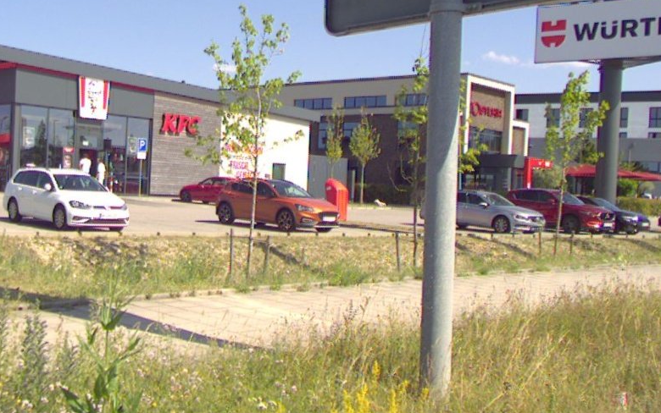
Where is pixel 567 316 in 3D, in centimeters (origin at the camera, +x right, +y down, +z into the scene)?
(223, 103, 892)

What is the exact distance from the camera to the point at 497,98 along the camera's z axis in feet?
230

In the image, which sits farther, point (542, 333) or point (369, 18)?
point (542, 333)

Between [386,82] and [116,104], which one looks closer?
[116,104]

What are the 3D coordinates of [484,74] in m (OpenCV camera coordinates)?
(11.10, -9.57, 66.85)

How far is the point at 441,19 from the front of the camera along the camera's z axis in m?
6.42

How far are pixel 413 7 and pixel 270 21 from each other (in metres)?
9.83

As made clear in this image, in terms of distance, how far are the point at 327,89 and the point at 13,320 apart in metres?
66.2

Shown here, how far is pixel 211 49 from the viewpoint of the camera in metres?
16.0

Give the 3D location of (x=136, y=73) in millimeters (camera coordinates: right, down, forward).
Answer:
(-9959, -6663, 42651)

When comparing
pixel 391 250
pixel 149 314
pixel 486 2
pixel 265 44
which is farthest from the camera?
pixel 391 250

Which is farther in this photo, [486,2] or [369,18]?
[369,18]

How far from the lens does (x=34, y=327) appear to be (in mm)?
7103

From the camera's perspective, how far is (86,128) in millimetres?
40263

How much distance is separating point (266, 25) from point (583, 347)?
9748 mm

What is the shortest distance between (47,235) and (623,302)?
38.7 feet

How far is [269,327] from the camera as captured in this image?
7.98 m

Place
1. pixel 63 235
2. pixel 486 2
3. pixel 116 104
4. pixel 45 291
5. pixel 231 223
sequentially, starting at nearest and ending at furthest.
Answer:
pixel 486 2, pixel 45 291, pixel 63 235, pixel 231 223, pixel 116 104

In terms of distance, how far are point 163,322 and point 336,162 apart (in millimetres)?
41348

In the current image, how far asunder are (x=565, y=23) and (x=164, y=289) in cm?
5064

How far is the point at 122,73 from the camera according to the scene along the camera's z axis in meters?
41.6

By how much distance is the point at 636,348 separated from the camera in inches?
303

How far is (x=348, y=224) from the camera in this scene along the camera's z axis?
29834 mm
